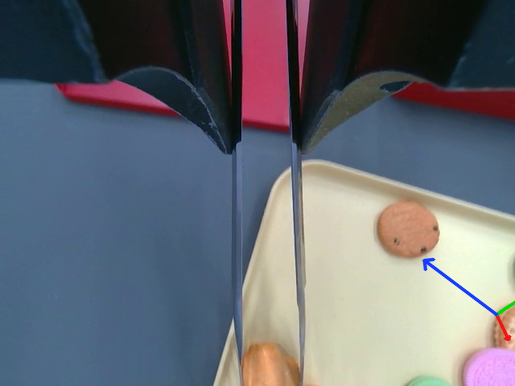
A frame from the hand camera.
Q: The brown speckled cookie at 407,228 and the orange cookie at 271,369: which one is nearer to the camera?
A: orange cookie
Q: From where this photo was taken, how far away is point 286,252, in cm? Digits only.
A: 22.4
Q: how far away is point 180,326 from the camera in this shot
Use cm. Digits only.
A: 21.1
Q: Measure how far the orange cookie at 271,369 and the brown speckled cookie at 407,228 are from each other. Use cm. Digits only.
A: 13.2
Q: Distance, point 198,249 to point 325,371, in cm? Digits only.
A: 11.7
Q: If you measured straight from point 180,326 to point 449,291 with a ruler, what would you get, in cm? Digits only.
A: 18.9
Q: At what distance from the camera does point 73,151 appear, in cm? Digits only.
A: 23.8
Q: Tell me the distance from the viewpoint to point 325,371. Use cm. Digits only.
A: 20.7
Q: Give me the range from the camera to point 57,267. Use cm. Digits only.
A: 21.8
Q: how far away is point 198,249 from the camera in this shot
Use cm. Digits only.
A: 22.4
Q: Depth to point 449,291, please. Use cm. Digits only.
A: 22.1
